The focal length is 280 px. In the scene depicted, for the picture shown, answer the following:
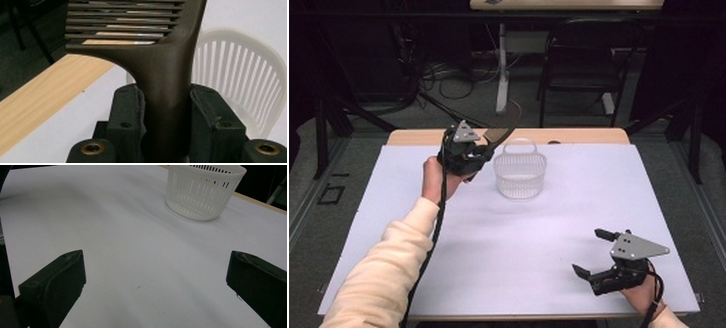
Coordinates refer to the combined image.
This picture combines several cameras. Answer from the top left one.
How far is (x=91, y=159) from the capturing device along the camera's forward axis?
6.8 centimetres

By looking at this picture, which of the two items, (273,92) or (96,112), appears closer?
(273,92)

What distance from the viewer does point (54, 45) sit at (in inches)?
57.91

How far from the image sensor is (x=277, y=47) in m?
0.358

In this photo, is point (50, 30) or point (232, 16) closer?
point (232, 16)

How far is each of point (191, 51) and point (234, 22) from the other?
0.328m

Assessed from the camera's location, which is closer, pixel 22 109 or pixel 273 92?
pixel 273 92

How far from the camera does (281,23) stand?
387 mm

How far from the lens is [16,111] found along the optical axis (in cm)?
36.7

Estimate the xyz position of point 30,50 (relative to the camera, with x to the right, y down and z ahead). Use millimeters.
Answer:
(-600, -166, 1488)

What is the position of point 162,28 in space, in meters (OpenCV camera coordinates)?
(0.007, -0.019, 0.102)

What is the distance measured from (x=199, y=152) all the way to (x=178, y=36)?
4.2cm

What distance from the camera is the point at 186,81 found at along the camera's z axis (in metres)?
0.101

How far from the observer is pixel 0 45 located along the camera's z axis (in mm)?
1543

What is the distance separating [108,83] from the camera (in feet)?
1.151

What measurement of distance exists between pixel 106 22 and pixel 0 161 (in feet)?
0.864
